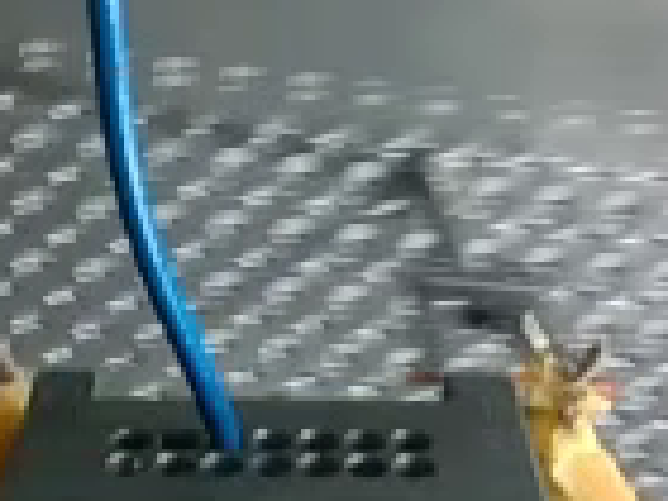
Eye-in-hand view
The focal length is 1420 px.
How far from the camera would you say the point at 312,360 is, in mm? approximately 461 millimetres
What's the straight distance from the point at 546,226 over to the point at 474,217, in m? approximately 0.023 metres
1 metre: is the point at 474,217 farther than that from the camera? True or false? false
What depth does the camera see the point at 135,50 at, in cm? approximately 42.6 centimetres
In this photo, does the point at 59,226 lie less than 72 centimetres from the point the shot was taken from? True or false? true
